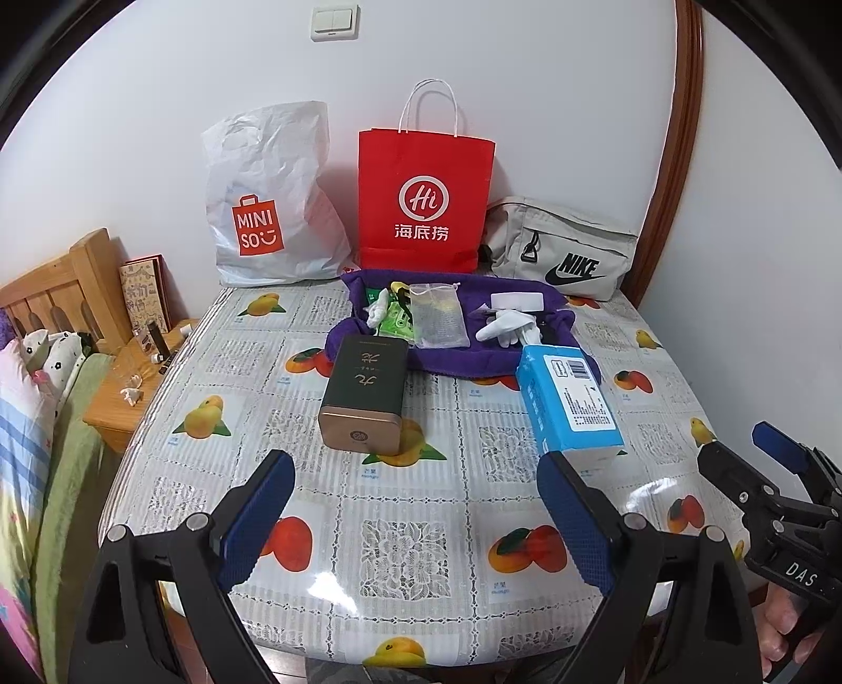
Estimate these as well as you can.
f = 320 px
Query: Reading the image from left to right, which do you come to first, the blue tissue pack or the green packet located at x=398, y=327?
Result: The green packet.
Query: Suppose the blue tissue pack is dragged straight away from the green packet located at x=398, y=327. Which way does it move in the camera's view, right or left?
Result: Right.
